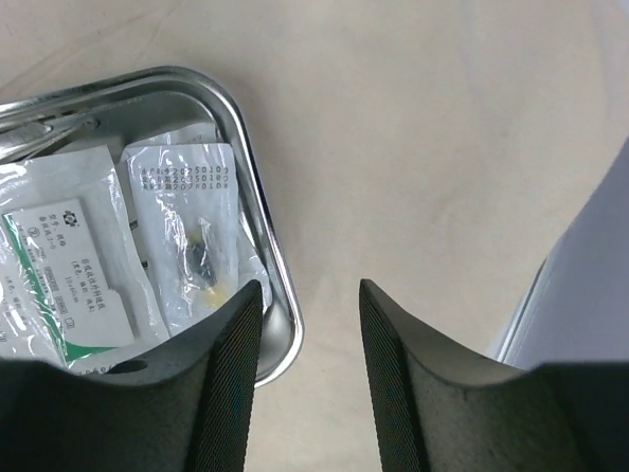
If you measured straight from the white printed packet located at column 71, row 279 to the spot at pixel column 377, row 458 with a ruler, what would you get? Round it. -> Straight line: 0.26 metres.
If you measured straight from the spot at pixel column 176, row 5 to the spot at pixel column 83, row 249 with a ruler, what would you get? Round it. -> Straight line: 0.12 metres.
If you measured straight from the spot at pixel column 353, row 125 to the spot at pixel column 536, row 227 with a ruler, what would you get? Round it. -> Straight line: 0.16 metres.
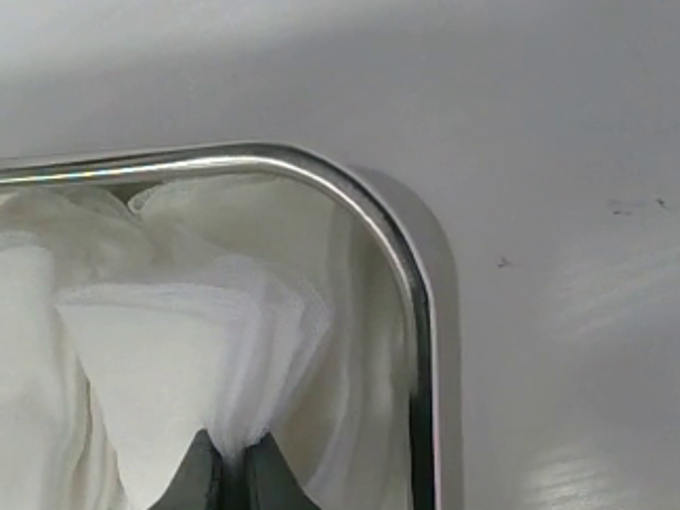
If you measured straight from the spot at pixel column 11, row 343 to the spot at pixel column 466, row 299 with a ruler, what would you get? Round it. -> Straight line: 0.10 metres.
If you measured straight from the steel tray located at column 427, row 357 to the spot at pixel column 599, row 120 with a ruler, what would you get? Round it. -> Straight line: 0.05 metres.
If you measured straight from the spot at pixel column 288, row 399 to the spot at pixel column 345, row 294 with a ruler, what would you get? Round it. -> Straight line: 0.03 metres.
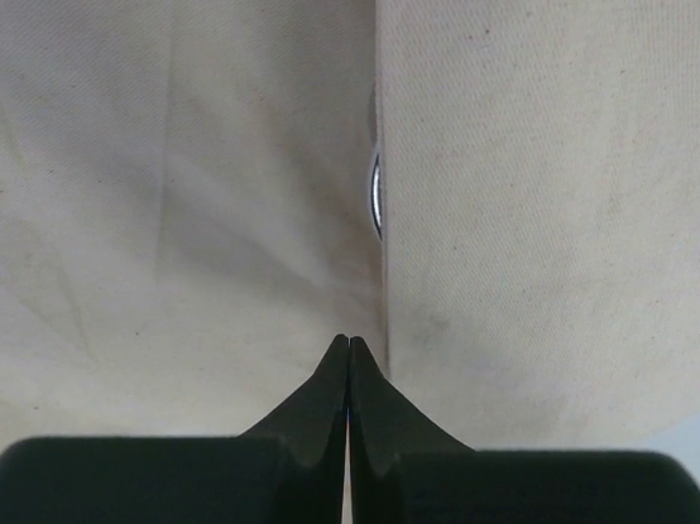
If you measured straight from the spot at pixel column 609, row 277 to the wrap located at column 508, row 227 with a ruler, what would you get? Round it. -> Straight line: 0.04 metres.
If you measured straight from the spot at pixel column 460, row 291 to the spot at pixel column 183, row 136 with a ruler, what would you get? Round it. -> Straight line: 0.09 metres.
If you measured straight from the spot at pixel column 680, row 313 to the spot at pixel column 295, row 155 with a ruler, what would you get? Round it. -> Straight line: 0.15 metres.
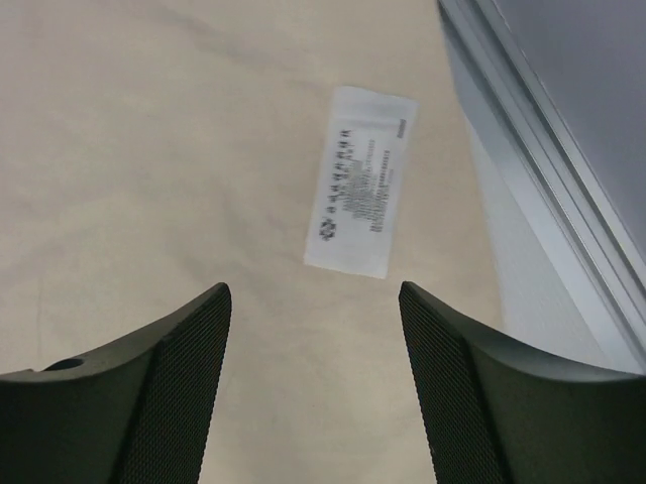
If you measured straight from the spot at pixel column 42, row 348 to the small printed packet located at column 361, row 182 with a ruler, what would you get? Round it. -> Straight line: 0.27 metres.
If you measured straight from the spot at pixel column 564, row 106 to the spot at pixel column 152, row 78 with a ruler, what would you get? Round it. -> Straight line: 0.30 metres.
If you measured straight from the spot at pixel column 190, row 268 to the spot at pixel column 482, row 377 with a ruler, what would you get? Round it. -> Straight line: 0.25 metres.
